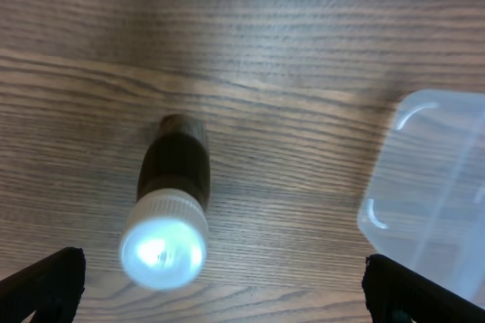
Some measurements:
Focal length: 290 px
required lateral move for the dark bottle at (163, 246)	left
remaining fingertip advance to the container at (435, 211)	11.8 centimetres
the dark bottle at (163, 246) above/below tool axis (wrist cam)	up by 0.6 centimetres
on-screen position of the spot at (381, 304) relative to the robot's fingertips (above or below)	below
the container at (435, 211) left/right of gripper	right
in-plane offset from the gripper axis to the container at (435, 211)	right by 16.8 centimetres, down by 6.4 centimetres
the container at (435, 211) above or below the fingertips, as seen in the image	above
